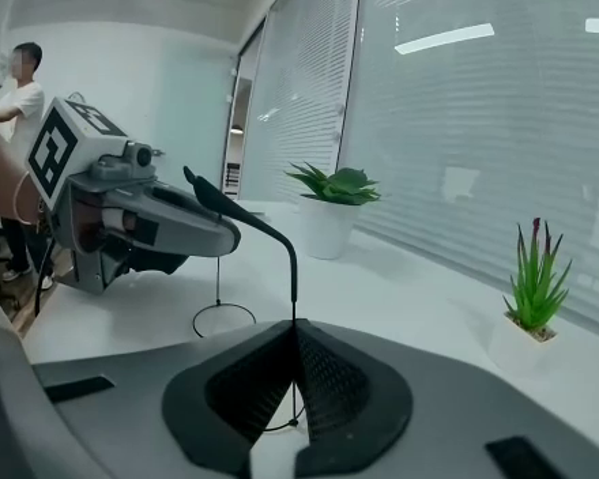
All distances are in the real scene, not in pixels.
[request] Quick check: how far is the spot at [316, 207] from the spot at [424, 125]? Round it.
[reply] Roughly 15 inches
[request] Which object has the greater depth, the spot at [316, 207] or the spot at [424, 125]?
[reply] The spot at [424, 125]
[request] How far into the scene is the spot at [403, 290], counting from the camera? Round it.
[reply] Roughly 11 inches
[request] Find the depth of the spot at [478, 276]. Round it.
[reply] Roughly 14 inches
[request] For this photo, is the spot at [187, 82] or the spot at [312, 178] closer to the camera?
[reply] The spot at [312, 178]
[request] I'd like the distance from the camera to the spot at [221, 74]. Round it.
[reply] Roughly 74 inches
